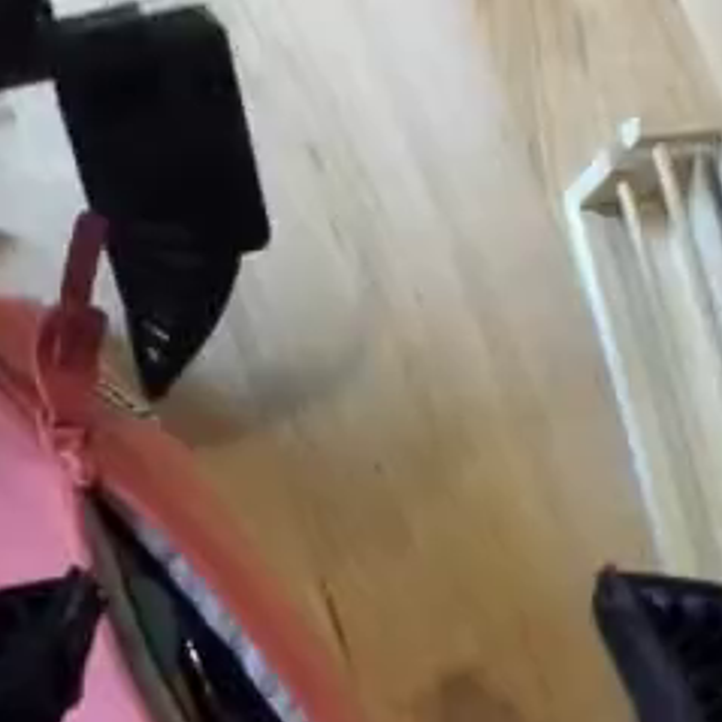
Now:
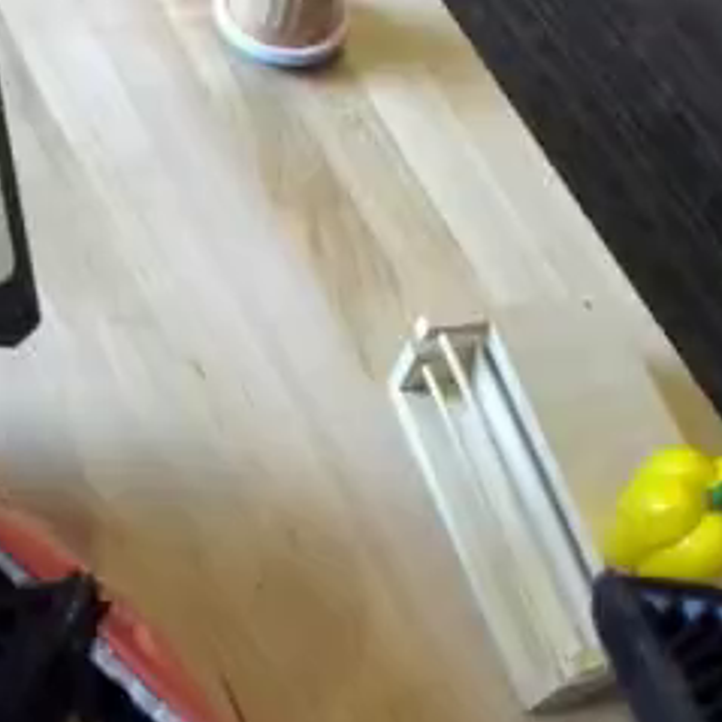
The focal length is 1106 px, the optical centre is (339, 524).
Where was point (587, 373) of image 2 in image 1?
out of view
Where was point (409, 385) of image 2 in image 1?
[594, 202]
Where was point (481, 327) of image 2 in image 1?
[710, 137]
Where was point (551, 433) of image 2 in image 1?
out of view
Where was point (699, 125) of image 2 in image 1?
out of view
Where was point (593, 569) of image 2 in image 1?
out of view
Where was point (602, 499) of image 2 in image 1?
out of view
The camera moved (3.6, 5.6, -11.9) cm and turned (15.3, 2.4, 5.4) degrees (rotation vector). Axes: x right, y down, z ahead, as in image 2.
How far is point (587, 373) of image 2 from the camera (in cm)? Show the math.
Match in image 1: out of view, so can't triangulate
Estimated depth ≈ 53.6 cm
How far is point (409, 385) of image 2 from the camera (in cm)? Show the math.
Match in image 1: (594, 202)
Lens distortion: small
Without the rotation = (594, 202) rotated by (-15.3, -2.4, -5.4) degrees = (520, 488)
Parallax in x = 520 − 409 = 111 px
Pixels from centre = 520 − 339 = 181 px
Depth = (focal length × move right − pixels from centre × move ahead) ÷ parallax = (1106 × 3.6 − 181 × (-11.9)) ÷ 111 = (3981.6 − (-2153.9)) ÷ 111 = 6135.5 ÷ 111 = 55.3 cm
